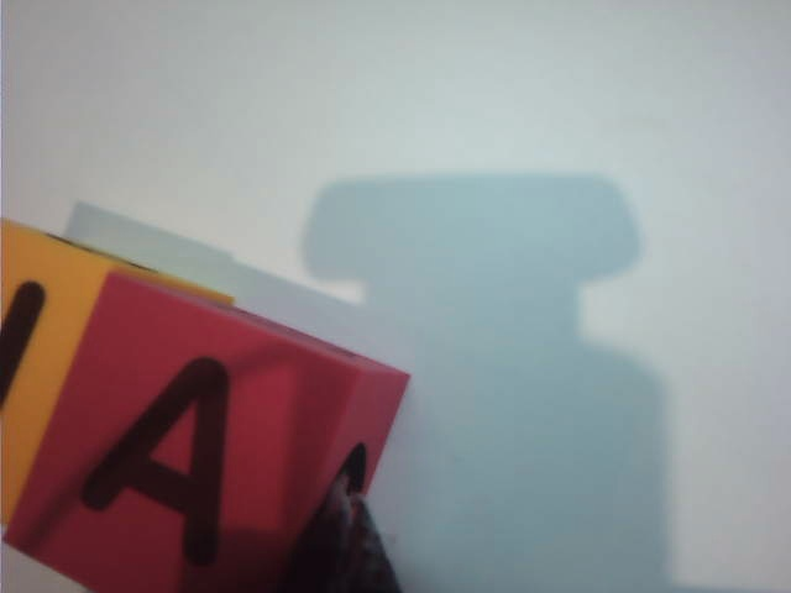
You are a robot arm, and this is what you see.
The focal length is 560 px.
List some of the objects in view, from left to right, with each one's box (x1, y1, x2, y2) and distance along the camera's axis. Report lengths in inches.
1. yellow letter block: [0, 220, 232, 524]; 4.1 in
2. red letter block: [6, 274, 408, 593]; 3.7 in

